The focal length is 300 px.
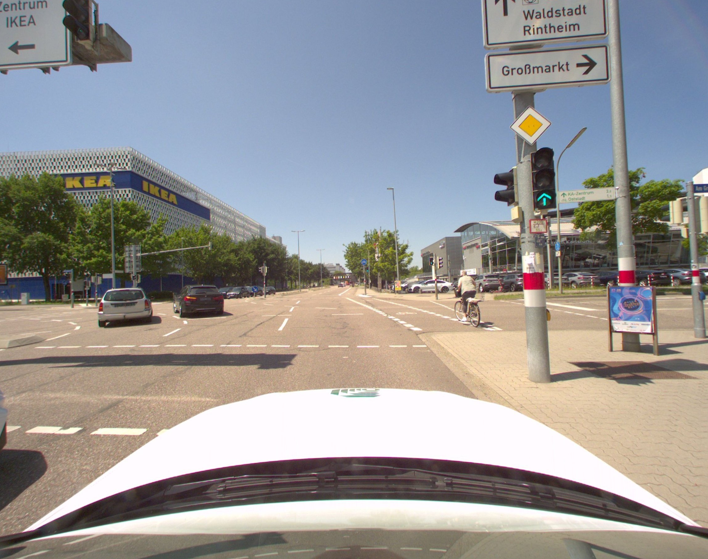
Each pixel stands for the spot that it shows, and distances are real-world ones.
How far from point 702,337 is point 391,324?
7.22 m

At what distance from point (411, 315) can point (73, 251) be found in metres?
50.3

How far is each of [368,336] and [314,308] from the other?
29.4ft

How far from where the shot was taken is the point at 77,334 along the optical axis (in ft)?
31.3

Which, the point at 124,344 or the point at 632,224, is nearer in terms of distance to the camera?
the point at 124,344

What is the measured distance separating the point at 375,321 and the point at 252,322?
15.2ft

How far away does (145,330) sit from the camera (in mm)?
9870

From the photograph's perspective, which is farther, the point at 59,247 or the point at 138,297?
the point at 59,247

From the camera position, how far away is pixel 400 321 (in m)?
10.6

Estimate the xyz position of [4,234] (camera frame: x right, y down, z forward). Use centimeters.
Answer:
(-4614, -584, 3910)

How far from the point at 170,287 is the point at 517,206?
78494 millimetres

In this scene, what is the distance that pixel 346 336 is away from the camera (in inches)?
315

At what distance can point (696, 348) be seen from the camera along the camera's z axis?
5.81 metres

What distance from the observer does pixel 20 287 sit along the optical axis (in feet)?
189

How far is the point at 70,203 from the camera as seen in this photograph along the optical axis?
147 ft

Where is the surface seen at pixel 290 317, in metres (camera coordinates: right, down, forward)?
(-2.63, 1.54, 12.46)

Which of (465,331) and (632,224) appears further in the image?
(632,224)

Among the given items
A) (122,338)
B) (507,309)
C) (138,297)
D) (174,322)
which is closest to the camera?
(122,338)

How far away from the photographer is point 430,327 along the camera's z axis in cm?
920

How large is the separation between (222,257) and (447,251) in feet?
166

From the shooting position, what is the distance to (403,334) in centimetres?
811

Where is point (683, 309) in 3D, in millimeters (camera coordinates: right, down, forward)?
(12316, 1111, 11342)

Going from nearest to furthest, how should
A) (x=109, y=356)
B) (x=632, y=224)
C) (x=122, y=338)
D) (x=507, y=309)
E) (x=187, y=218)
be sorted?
(x=109, y=356) → (x=122, y=338) → (x=507, y=309) → (x=632, y=224) → (x=187, y=218)
